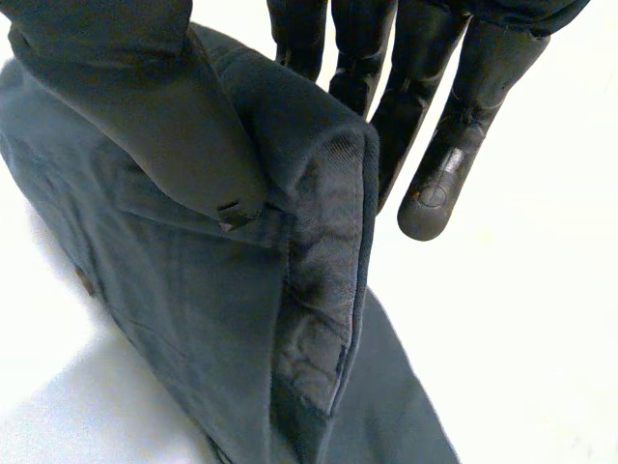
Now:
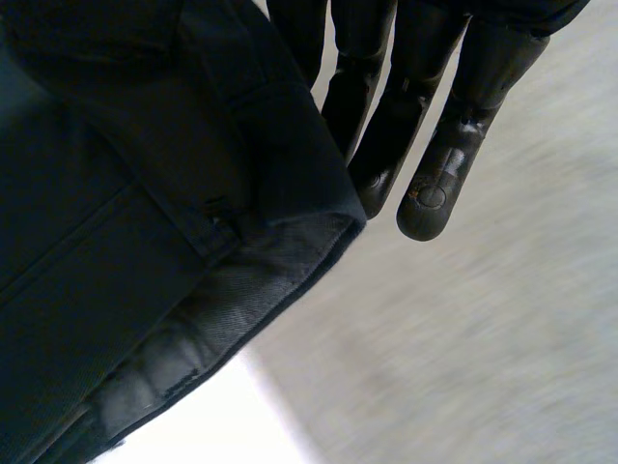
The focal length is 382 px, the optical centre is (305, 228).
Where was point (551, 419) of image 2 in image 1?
out of view
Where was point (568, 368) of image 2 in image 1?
out of view
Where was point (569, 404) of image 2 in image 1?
out of view
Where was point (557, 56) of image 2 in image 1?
out of view
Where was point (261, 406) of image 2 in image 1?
[383, 284]
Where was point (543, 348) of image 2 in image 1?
out of view
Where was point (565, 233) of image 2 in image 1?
out of view
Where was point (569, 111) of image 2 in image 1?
out of view
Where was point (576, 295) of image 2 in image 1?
out of view
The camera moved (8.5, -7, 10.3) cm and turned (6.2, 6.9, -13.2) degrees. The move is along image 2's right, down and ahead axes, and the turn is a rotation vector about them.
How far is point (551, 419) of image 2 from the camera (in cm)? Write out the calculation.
Same point in image 1: out of view, so can't triangulate
Estimated depth ≈ 51.1 cm
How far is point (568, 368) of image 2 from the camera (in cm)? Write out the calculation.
Same point in image 1: out of view, so can't triangulate
Estimated depth ≈ 50.5 cm
